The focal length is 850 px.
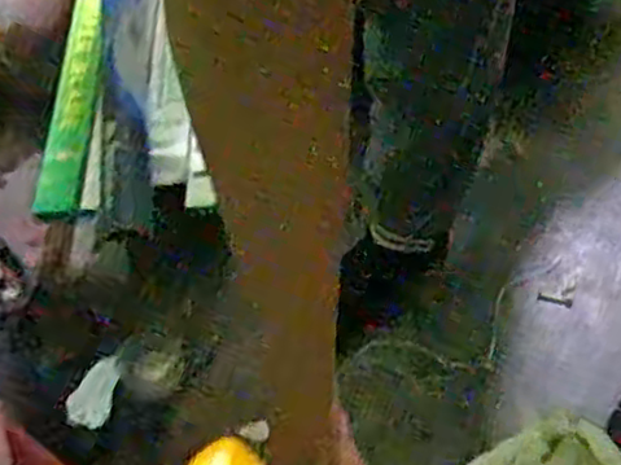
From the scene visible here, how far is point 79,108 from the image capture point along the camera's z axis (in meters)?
0.982

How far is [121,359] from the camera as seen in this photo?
3.043 ft

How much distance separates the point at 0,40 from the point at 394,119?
56.2 cm

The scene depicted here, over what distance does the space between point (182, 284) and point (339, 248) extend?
171mm

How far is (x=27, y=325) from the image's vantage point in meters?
0.955

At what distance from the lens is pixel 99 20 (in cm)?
107.7

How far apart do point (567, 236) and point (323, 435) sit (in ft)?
1.159

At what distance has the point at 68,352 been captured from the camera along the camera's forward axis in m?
0.929

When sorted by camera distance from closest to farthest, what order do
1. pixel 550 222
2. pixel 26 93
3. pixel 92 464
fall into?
pixel 92 464, pixel 550 222, pixel 26 93

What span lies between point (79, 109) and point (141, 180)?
120mm

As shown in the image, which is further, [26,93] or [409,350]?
[26,93]

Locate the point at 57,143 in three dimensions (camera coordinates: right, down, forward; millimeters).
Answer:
(-262, -92, 955)

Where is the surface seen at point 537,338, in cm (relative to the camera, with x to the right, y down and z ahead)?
(24.7, 11.6, 89.7)

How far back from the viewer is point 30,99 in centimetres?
122.7

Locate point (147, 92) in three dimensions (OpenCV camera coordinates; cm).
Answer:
(-17.7, -15.4, 99.5)

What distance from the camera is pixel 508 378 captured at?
2.890ft

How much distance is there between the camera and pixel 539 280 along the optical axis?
3.040 ft

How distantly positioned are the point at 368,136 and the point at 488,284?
0.214m

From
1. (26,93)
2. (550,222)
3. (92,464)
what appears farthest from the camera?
(26,93)

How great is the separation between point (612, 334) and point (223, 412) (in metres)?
0.420

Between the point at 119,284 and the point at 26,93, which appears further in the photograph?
the point at 26,93

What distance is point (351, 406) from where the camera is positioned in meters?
0.896

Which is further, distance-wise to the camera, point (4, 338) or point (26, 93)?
point (26, 93)
